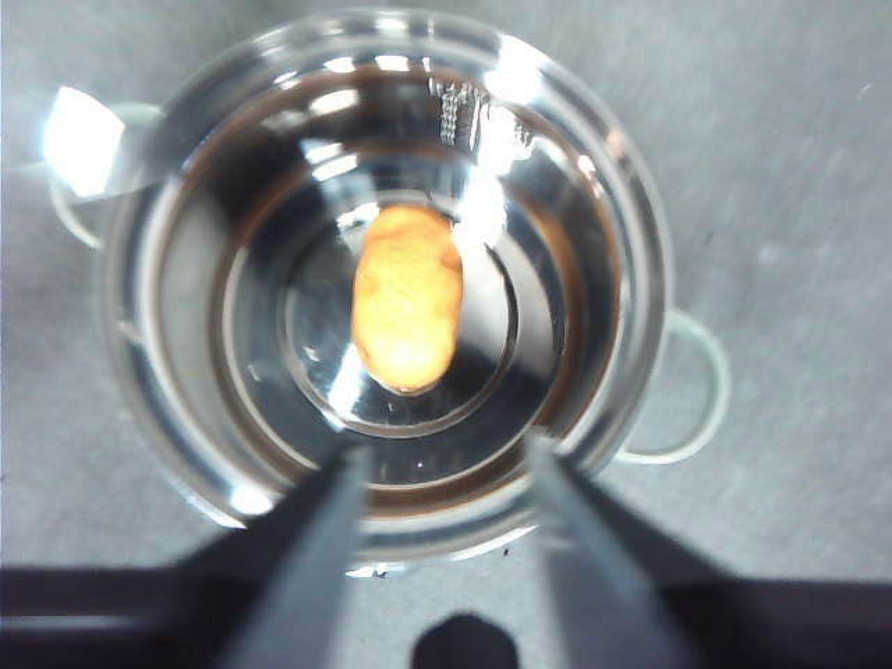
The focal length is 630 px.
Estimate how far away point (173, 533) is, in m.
0.37
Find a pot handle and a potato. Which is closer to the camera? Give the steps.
Pot handle: at (683, 326), depth ≈ 41.1 cm
Potato: at (407, 285), depth ≈ 29.7 cm
Compare the depths: 29.7 < 41.1
Answer: potato
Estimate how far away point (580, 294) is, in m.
0.33
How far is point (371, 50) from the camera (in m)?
0.29
